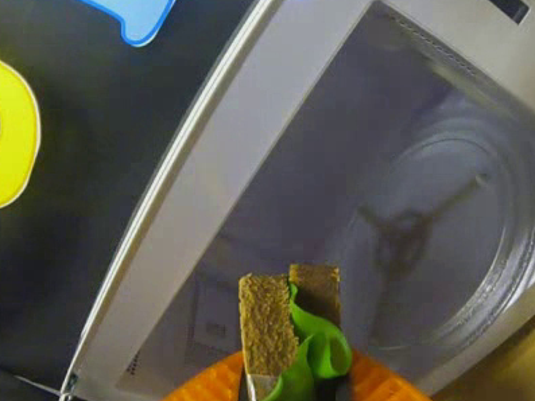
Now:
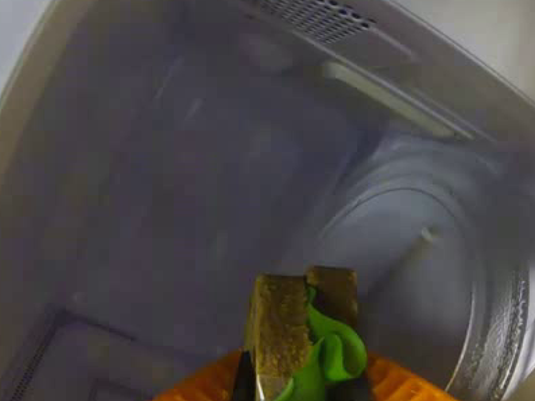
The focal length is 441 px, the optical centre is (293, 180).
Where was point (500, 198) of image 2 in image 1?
[533, 165]
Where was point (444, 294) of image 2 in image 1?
[485, 223]
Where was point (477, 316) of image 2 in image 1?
[504, 242]
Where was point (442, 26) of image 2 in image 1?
[516, 89]
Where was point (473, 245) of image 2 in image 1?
[511, 193]
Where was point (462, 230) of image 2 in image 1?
[505, 182]
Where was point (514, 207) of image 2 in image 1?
out of view
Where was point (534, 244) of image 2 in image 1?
out of view
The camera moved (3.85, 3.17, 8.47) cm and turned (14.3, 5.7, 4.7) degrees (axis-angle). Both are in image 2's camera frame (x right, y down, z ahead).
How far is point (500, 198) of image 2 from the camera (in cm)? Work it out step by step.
In image 1: (533, 165)
Lens distortion: too large to triangulate
Depth ≈ 16.5 cm
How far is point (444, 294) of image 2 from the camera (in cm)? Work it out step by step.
In image 1: (485, 223)
Lens distortion: too large to triangulate
Depth ≈ 16.9 cm
